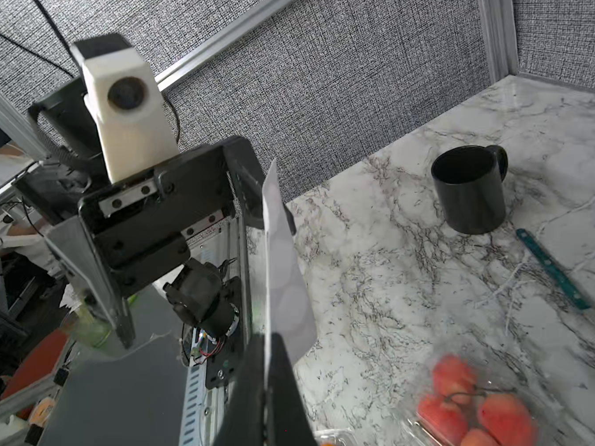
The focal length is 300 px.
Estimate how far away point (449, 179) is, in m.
0.48
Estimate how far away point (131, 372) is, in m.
0.63
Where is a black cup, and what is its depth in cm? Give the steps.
Position in the image: (455, 165)
Edges: (468, 146), (471, 233)
Size in pixels = sqrt((471 - 468)**2 + (233 - 146)**2) = 87 px
Physical size ~ 12.4 cm
Distance = focal length * physical size / size in pixels = 300 * 12.4 / 87 = 42.8 cm
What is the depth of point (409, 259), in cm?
48.1
